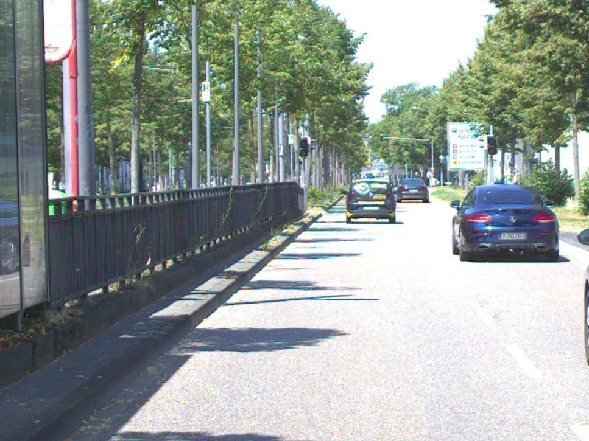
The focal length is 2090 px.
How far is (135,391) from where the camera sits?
1476 centimetres

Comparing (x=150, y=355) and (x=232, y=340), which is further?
(x=232, y=340)

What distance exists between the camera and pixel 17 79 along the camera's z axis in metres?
14.6

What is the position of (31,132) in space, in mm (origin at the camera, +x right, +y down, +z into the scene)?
(-1898, -631, 15157)

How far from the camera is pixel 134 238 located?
20964mm

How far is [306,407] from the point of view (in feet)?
46.6

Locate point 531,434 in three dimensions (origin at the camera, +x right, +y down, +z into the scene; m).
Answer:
(1.45, 1.30, 12.72)

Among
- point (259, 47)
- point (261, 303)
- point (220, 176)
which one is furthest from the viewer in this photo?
point (259, 47)

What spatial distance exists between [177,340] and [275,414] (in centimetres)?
431

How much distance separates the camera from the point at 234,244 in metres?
34.7

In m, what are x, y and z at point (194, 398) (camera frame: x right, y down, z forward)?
(-0.71, 1.25, 14.79)

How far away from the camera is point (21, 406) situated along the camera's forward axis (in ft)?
42.5

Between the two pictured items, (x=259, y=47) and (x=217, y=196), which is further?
(x=259, y=47)

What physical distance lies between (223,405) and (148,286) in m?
7.75

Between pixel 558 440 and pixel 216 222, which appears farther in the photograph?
pixel 216 222

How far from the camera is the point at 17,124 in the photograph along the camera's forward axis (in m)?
14.5

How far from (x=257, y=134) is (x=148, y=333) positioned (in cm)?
2976

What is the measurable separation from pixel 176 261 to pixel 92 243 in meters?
7.08

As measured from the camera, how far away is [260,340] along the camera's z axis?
19805 mm

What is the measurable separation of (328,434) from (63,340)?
320 centimetres

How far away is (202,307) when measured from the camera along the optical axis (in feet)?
73.6

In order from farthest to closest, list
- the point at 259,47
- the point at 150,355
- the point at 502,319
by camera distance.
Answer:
1. the point at 259,47
2. the point at 502,319
3. the point at 150,355

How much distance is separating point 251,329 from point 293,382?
5347 mm
